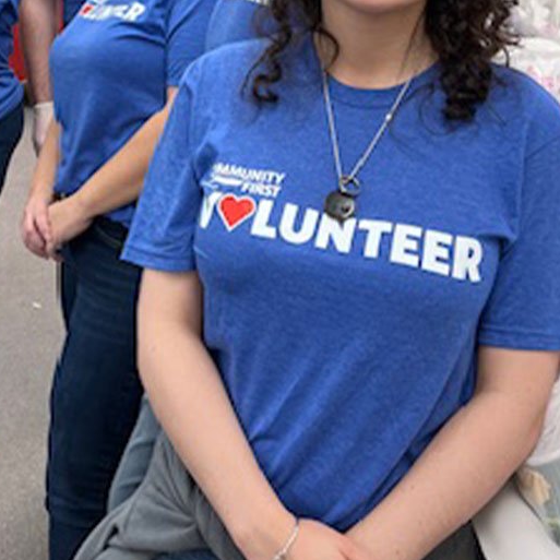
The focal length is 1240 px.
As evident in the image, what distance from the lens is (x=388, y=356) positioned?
111 centimetres

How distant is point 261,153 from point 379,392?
0.24m

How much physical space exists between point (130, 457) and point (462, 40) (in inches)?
22.5

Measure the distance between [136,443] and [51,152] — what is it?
0.81 metres

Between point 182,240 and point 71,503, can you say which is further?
point 71,503

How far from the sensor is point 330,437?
3.76ft

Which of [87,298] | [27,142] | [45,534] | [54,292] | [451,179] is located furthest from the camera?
[27,142]

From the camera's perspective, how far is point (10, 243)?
462cm

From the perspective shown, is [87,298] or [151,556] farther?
[87,298]

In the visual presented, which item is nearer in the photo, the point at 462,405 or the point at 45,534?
the point at 462,405

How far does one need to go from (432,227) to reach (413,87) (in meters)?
0.14

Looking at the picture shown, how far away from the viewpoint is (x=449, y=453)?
3.69ft

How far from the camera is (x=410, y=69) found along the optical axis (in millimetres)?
1170

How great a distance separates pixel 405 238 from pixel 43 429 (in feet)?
7.11

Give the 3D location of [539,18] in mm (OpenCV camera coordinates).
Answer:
(676, -685, 3284)

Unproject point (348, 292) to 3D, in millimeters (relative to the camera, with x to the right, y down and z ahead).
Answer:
(59, 10, 1094)

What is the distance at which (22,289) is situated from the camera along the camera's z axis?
413 cm

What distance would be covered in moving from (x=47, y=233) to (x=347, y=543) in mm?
871

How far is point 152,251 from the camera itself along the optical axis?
1.23m

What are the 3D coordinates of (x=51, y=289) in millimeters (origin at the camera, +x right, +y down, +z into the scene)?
(-762, 35, 4128)

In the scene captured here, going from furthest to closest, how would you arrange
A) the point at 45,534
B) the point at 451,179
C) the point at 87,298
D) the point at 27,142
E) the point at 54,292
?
the point at 27,142 > the point at 54,292 > the point at 45,534 > the point at 87,298 > the point at 451,179

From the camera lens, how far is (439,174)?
1104 mm

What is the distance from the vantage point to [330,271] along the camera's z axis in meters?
1.09
